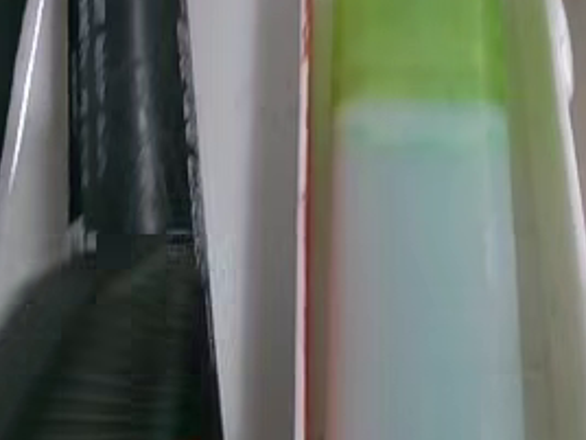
| Distance (the surface at x=528, y=99, the surface at x=374, y=29) | 0.026 meters. |
| the surface at x=97, y=357 depth (from camera) | 0.076 meters. |
| far object the surface at x=84, y=88 vs the surface at x=33, y=362 | The surface at x=84, y=88. |
